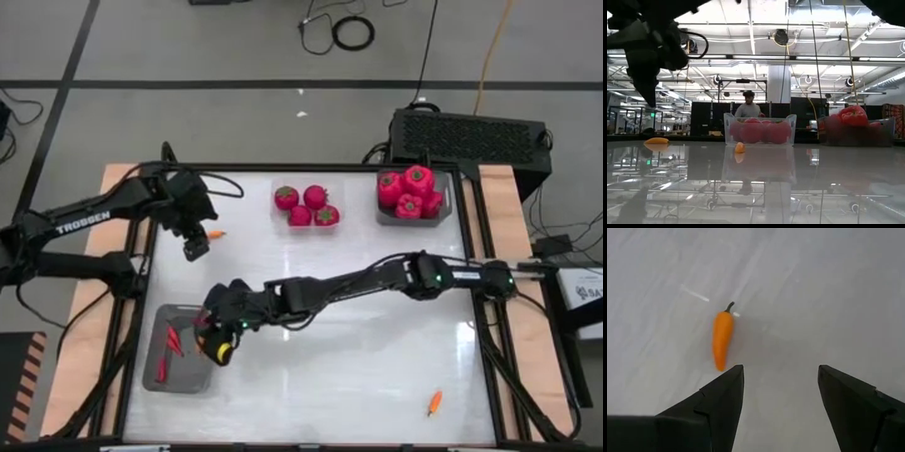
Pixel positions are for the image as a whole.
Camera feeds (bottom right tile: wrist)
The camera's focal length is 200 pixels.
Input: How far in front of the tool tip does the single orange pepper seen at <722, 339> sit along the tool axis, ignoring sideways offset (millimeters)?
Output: The gripper's remaining advance to be level with the single orange pepper seen at <722, 339> is 76 mm.
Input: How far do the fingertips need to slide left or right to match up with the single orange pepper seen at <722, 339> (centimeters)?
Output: Measured left/right from the fingertips, the single orange pepper seen at <722, 339> sits 4.9 cm to the left.
